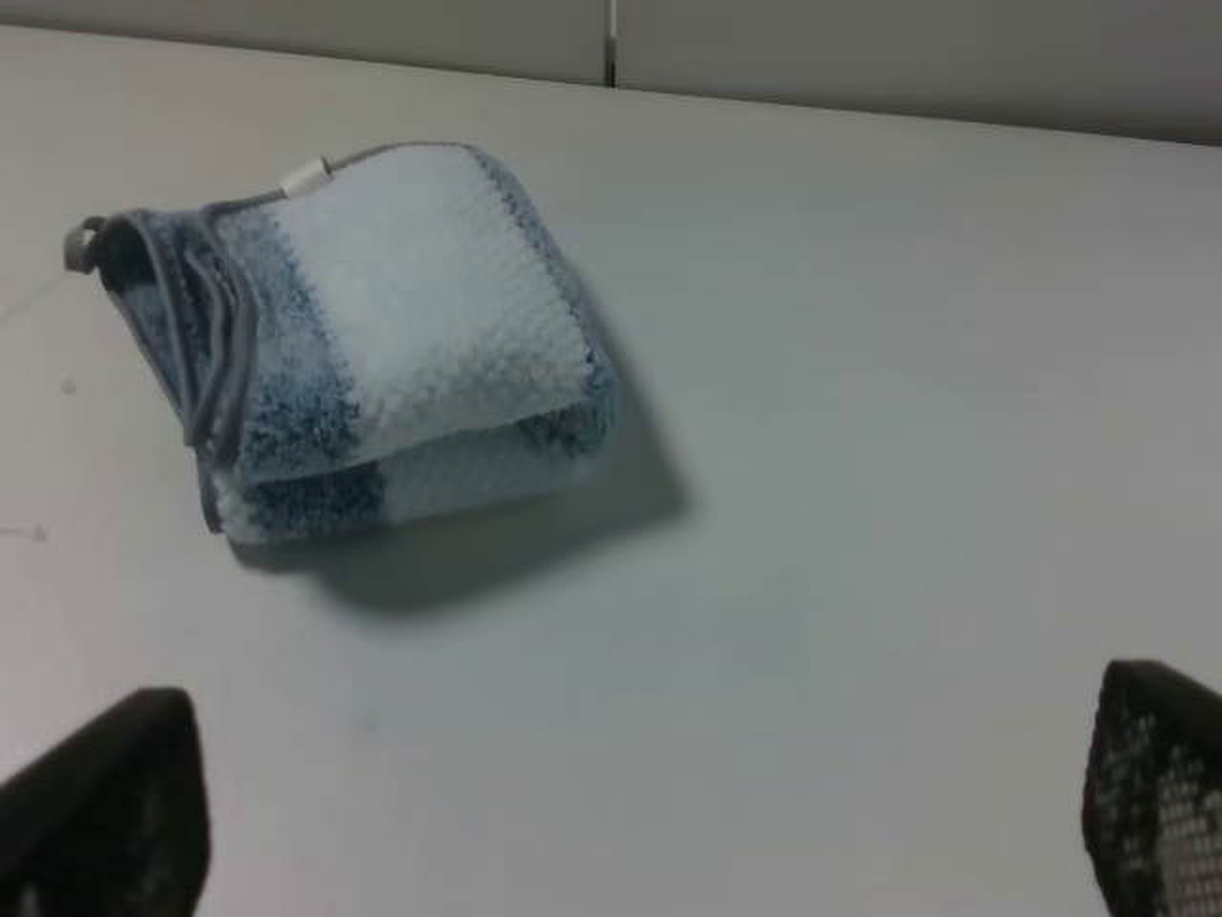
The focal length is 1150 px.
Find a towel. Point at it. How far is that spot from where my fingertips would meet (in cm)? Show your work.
Where the fingertips would meet: at (651, 762), depth ≈ 12.0 cm
Towel: at (371, 344), depth ≈ 41.7 cm
Ahead = object depth - fingertip depth = 41.7 - 12.0 = 29.7 cm
Right of the fingertips ≈ -8.9 cm
Down from the fingertips ≈ -7.5 cm
Total distance = sqrt(ahead^2 + right^2 + down^2) = sqrt(29.7^2 + (-8.9)^2 + (-7.5)^2) = 31.9 cm
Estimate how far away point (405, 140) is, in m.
0.645
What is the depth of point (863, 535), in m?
0.467
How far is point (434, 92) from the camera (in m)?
0.679
